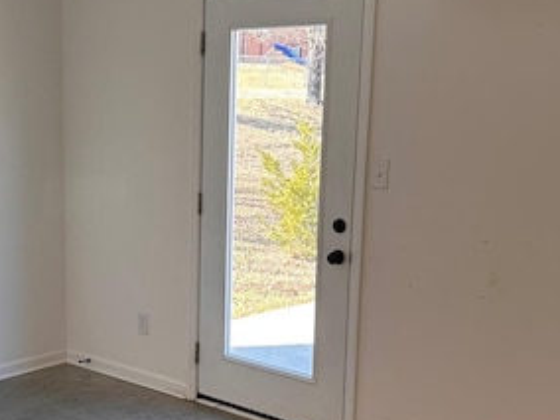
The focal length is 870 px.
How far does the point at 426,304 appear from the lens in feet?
11.9

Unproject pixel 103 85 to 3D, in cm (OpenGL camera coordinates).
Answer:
(-95, 67, -466)

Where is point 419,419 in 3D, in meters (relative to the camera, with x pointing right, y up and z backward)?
(0.58, -0.88, -3.71)

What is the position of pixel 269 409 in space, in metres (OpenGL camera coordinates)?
(-0.05, -0.96, -4.19)

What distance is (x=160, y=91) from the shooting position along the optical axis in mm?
4424

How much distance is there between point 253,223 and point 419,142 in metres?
0.94

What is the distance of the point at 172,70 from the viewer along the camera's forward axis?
4.37 m

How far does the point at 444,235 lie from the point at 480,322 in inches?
14.4

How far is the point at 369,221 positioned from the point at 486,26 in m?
0.90

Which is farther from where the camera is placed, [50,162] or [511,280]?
[50,162]

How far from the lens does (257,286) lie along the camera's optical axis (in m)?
4.19

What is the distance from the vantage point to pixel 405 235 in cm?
367

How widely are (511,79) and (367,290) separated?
1.04 meters

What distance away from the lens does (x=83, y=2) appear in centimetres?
469

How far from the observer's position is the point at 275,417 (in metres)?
4.16

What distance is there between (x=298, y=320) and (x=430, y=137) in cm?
107

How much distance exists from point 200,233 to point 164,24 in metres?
1.05

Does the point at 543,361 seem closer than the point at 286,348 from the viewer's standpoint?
Yes

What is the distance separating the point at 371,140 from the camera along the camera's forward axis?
371cm

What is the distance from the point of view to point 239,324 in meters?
4.27

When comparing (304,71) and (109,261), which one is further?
(109,261)
